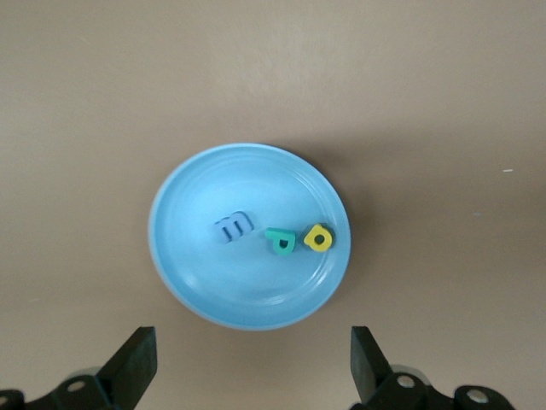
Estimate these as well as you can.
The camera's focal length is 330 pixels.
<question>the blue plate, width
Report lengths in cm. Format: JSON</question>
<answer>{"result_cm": 19.6}</answer>
